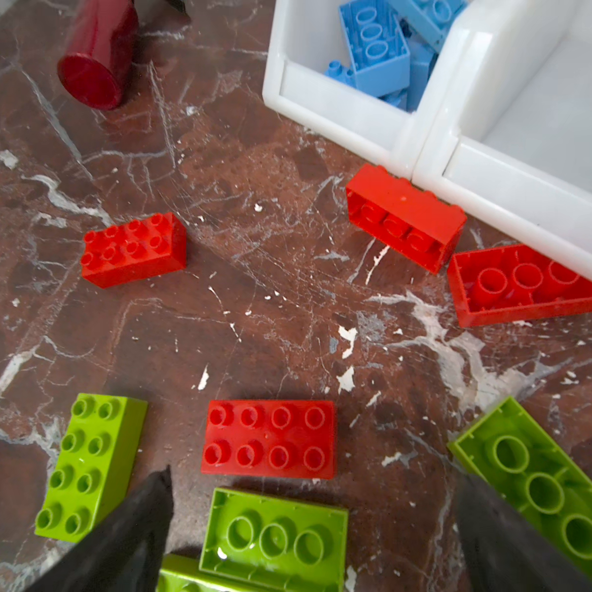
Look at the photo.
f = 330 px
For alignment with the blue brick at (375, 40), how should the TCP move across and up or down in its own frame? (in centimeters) 4.3 centimeters to the right, 12.7 centimeters up
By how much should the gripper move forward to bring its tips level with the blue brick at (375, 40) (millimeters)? Around 182 millimeters
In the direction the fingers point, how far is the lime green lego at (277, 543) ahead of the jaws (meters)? Around 0.027 meters
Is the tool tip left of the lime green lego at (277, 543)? No
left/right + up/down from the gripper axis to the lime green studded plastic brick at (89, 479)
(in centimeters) 10.8 centimeters to the left, 6.4 centimeters down
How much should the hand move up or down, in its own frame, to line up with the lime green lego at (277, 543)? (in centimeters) 7.4 centimeters down
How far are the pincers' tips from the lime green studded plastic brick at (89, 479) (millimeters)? Around 135 millimeters
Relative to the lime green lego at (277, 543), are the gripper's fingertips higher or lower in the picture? Higher
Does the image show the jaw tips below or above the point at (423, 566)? Above
